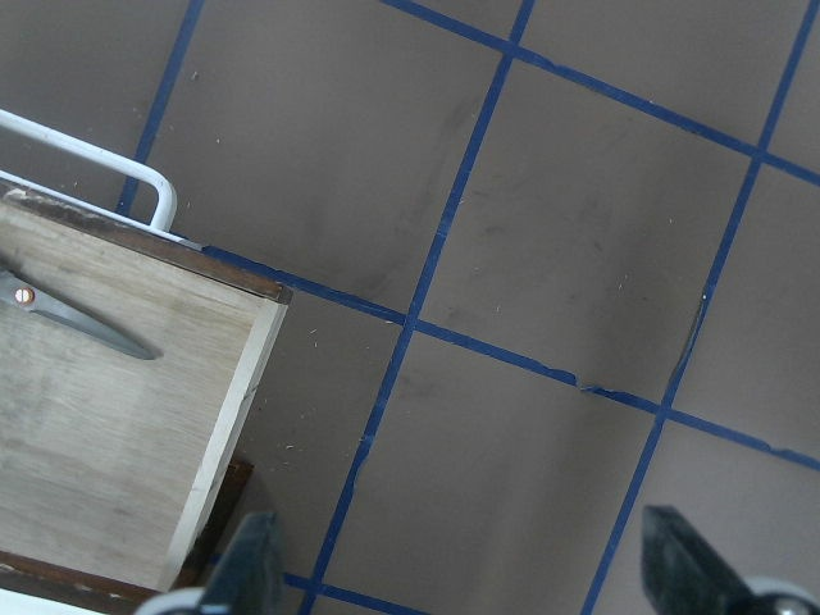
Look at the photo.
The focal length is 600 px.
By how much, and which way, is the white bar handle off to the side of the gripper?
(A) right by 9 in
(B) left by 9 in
B
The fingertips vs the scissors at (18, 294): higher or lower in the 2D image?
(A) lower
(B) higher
A
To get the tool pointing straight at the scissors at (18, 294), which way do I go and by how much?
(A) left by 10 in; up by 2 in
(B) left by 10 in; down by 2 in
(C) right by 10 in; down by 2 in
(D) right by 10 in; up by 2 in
A
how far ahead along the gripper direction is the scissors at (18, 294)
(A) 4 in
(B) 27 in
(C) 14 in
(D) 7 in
D
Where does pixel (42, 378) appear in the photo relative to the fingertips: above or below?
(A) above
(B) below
A
